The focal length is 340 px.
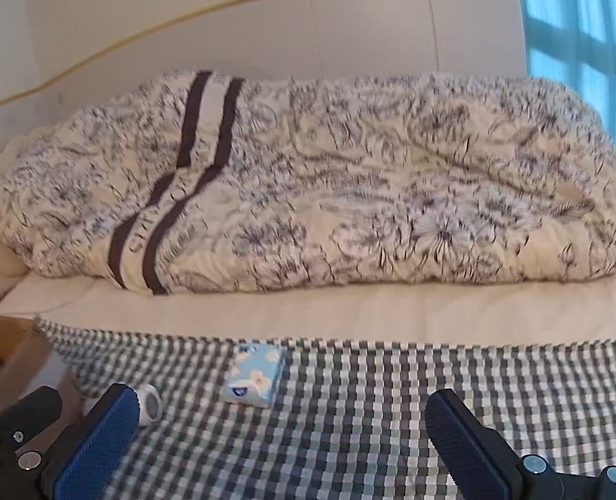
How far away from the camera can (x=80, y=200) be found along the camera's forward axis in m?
0.701

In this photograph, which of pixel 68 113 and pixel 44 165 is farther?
pixel 68 113

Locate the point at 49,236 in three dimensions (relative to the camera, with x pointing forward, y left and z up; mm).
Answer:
(655, 609, 51)

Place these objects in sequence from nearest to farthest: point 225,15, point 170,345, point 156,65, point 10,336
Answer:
point 10,336, point 170,345, point 225,15, point 156,65

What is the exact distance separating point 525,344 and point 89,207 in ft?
2.904

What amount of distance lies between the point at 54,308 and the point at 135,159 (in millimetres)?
403

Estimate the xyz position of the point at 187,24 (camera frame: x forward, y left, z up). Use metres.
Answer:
(1.017, 0.417, 0.850)

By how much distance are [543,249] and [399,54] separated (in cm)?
86.2

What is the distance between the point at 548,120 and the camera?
0.529 metres

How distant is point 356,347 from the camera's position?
378mm

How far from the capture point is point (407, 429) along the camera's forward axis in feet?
0.921

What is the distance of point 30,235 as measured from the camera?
64.7 cm

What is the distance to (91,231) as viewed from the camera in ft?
1.927

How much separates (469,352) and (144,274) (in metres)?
0.508

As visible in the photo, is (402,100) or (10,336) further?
(402,100)

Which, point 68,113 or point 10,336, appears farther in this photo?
point 68,113

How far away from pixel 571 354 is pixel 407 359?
20.6cm

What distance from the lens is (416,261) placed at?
0.437m

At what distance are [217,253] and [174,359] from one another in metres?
0.174

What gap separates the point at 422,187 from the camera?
0.539 m

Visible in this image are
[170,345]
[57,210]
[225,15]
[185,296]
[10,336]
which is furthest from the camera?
[225,15]

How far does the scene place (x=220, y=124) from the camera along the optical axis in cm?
79.4

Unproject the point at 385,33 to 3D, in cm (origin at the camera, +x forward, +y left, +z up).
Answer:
(94.8, -26.0, 71.1)
